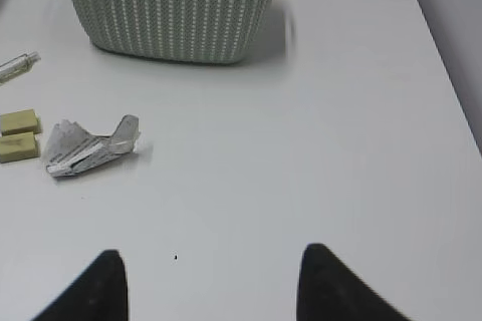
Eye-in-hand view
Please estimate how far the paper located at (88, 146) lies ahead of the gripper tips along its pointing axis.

about 28.6cm

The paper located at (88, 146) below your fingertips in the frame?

no

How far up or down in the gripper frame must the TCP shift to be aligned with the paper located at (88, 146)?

down by 6.8cm

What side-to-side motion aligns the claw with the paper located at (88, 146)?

left by 9.9cm

